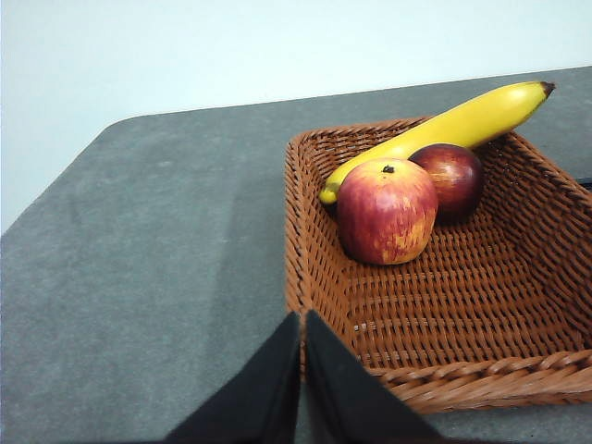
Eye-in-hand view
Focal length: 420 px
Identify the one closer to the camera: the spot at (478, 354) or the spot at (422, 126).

For the spot at (478, 354) versus the spot at (422, 126), closer to the camera is the spot at (478, 354).

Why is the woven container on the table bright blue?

The woven container is not blue; it is brown.

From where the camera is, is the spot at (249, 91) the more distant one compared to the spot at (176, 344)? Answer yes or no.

Yes.

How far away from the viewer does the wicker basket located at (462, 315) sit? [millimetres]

Looking through the camera, the wicker basket located at (462, 315) is about 263 millimetres away.

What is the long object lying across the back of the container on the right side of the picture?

It is a yellow banana.

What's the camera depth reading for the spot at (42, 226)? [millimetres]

The spot at (42, 226) is at a depth of 419 millimetres.

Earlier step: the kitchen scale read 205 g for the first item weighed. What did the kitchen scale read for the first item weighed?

The kitchen scale read 205 g.

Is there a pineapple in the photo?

No, there is no pineapple in the photo.

